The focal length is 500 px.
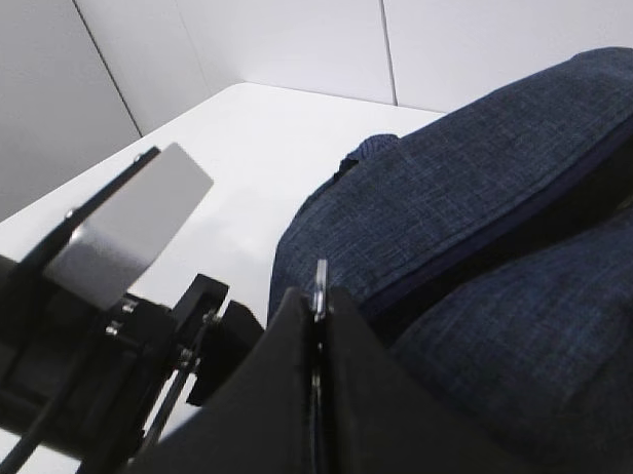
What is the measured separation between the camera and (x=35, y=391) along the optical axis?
0.21 meters

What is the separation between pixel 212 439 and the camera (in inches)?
2.55

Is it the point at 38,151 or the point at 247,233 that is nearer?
the point at 247,233

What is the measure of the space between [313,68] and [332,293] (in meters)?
0.69

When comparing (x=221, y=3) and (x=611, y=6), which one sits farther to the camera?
(x=221, y=3)

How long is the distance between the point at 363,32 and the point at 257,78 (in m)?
0.27

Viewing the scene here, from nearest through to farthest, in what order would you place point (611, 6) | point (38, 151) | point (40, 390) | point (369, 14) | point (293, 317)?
point (293, 317) < point (40, 390) < point (611, 6) < point (369, 14) < point (38, 151)

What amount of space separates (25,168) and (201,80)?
1.590 ft

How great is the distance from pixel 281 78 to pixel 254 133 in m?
0.16

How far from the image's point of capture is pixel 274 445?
63 millimetres

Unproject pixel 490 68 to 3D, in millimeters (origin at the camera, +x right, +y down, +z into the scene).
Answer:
(196, -191, 563)

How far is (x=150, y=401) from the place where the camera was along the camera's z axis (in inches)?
8.87

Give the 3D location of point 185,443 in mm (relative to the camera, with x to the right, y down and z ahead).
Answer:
(-16, 26, 64)

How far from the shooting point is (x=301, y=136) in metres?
0.67

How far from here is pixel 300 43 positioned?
0.73 m

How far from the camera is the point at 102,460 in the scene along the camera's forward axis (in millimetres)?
208

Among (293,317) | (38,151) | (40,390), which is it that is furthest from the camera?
(38,151)

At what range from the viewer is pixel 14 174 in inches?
44.49

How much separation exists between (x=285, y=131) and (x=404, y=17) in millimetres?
214

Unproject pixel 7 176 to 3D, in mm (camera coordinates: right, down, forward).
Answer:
(-680, -133, 1121)

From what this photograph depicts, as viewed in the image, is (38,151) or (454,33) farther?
(38,151)

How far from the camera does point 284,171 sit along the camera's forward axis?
2.002 ft

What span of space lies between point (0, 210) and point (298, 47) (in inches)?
31.84
